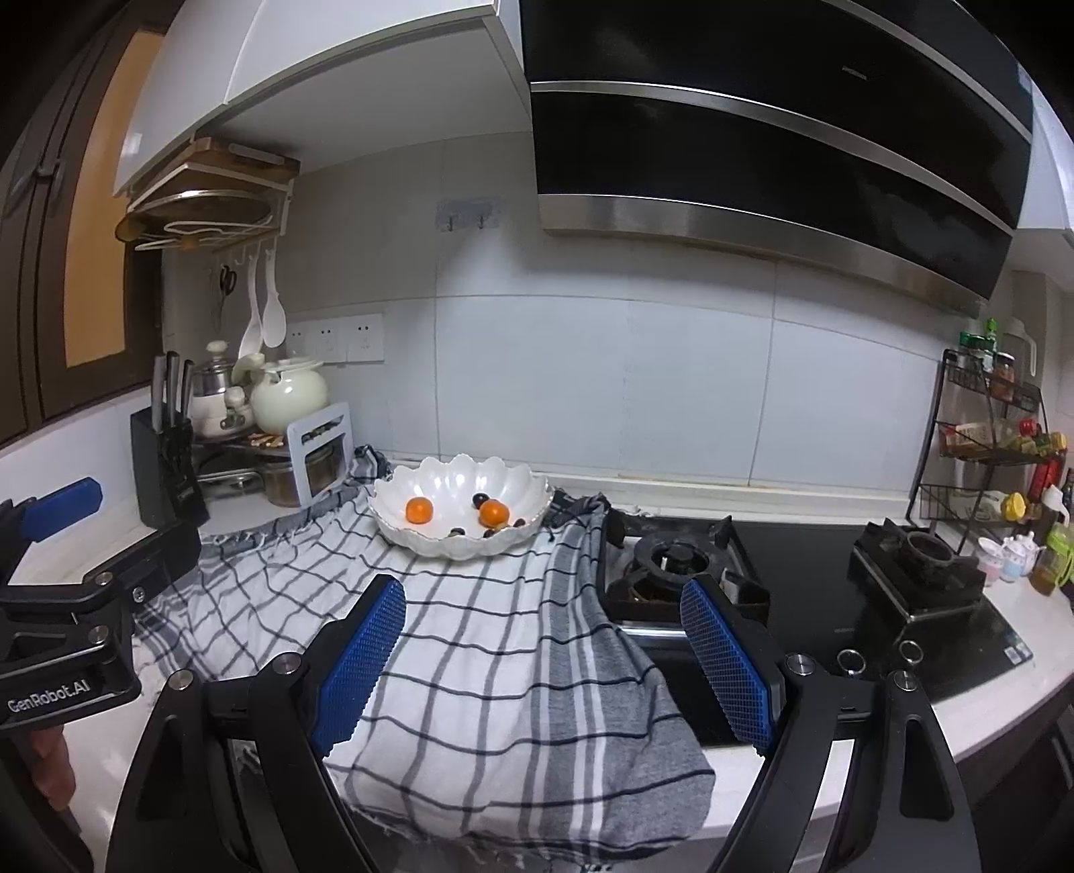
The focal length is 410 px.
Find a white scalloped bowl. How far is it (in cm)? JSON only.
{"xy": [453, 483], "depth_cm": 72.6}
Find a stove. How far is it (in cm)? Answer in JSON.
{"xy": [881, 598], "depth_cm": 43.7}
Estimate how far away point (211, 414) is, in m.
0.613
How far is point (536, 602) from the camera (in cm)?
48.5
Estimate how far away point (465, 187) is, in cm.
59.6
